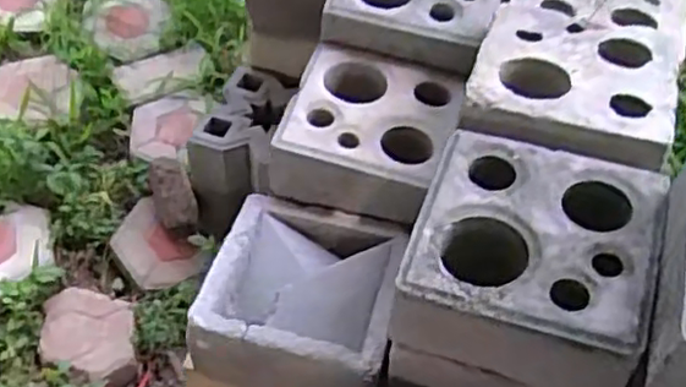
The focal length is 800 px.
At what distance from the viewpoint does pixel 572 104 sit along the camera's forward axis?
81.1 cm

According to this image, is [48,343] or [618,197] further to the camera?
[48,343]

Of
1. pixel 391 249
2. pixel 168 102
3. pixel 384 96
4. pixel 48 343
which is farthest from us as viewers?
pixel 168 102

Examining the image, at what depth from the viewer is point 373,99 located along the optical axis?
0.960 m

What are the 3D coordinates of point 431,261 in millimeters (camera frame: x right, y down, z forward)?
(75, 59, 693)

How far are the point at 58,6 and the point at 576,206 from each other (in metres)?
1.272

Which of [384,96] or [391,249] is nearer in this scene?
[391,249]

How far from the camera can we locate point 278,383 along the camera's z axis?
2.731 feet

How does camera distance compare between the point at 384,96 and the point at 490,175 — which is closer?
the point at 490,175

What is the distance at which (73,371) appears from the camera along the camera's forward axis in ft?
3.885

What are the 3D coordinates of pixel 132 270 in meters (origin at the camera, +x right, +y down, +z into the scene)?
(-0.364, 0.132, 1.363)

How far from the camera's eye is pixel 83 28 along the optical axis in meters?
1.619

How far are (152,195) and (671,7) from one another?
2.785ft

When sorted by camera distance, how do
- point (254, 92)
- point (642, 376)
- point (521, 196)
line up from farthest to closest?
1. point (254, 92)
2. point (521, 196)
3. point (642, 376)

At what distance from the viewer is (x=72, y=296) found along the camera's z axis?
1309 mm

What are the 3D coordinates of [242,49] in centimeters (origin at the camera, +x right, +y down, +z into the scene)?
(-20.5, -29.2, 164.0)

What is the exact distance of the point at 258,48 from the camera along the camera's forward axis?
1.383 metres

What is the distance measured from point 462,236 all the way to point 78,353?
72.9 centimetres

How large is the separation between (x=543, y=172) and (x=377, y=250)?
212mm

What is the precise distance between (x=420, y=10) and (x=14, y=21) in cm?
97.6

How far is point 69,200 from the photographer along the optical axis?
138.5cm

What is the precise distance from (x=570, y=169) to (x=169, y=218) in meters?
0.811

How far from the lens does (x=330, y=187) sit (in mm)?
895
